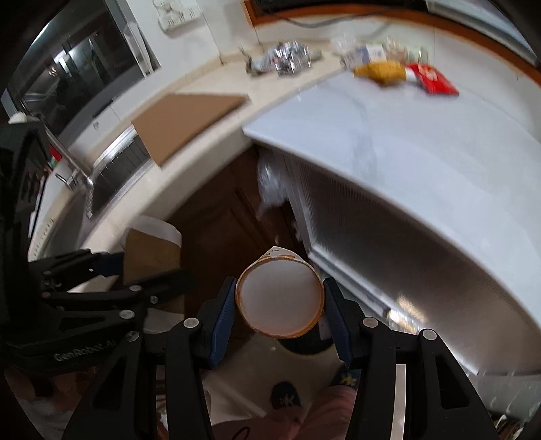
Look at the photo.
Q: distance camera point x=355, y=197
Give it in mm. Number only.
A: 228
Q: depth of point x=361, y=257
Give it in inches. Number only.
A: 13.6
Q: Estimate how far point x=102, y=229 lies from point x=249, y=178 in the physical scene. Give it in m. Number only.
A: 0.240
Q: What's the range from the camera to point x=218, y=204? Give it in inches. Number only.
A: 11.9
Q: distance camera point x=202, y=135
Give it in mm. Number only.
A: 258
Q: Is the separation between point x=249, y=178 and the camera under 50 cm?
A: Yep
